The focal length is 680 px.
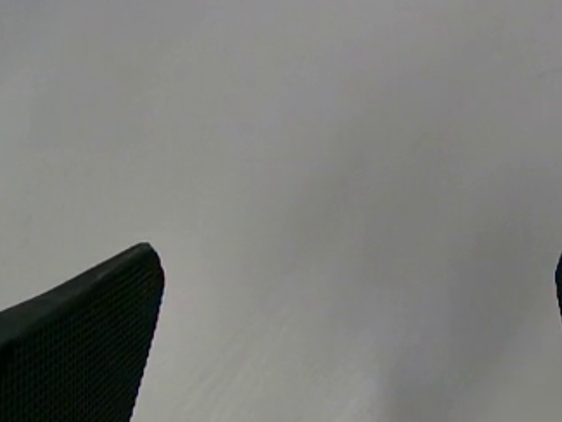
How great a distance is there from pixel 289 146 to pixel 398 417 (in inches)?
6.10

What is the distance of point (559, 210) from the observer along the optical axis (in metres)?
0.33

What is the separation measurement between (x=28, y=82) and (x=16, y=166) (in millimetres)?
55

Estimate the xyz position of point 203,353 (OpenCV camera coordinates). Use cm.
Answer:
(-3.9, 7.4, 36.6)

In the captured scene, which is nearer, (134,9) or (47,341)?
(47,341)

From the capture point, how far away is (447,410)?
32.6 cm

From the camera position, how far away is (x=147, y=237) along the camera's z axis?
39.1 cm

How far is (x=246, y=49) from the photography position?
40.3 centimetres

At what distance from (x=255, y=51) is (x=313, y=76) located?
41mm

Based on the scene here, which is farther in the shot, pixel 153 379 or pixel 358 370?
pixel 153 379

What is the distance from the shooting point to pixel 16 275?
1.335 feet

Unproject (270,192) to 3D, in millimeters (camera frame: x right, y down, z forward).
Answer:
(-5, -10, 377)

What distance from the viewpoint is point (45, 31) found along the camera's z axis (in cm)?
44.5

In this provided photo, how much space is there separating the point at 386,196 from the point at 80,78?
0.673 feet

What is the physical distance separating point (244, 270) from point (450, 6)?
0.19 m

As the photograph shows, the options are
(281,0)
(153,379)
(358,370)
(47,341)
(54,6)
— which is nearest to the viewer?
(47,341)

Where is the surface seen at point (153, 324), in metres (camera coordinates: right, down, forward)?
(-0.026, 0.024, 0.149)

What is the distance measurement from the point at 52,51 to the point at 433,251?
26.9 cm

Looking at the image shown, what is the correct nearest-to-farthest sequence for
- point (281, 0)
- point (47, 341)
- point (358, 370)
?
point (47, 341) < point (358, 370) < point (281, 0)

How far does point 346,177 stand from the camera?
367mm

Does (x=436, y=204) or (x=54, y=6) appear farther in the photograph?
(x=54, y=6)

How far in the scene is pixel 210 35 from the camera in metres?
0.41

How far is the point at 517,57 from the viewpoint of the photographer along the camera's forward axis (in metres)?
0.36
